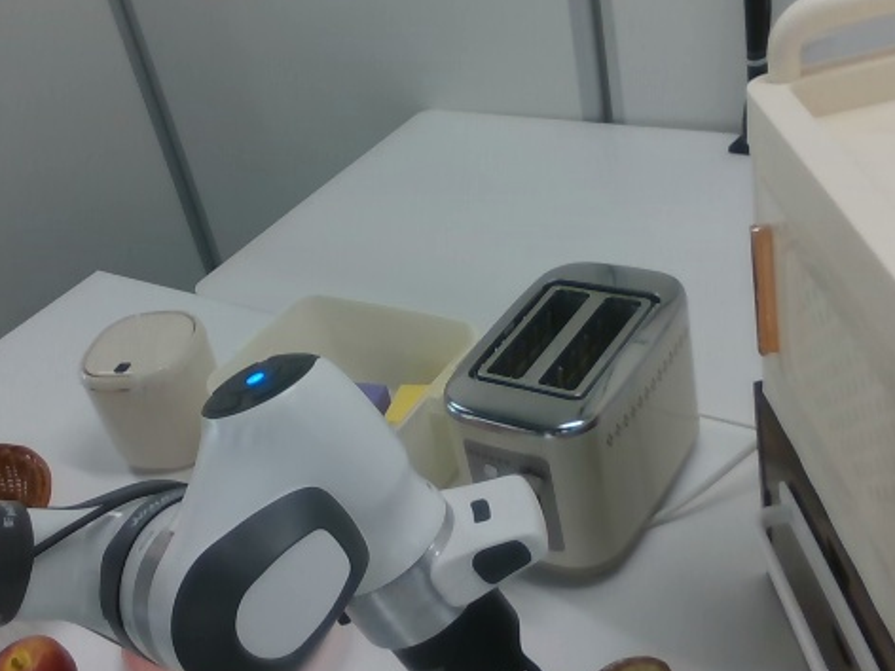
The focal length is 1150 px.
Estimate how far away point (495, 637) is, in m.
0.681
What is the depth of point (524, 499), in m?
0.673
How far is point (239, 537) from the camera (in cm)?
57.9
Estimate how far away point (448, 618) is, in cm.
65.5
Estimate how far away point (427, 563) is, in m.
0.643
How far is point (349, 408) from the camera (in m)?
0.619
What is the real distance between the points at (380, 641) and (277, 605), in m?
0.116
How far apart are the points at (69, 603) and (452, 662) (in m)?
0.222
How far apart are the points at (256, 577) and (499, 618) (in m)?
0.185
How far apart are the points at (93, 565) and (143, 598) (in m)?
0.063
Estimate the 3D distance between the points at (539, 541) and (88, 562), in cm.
25.4
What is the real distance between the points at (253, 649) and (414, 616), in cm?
11.5
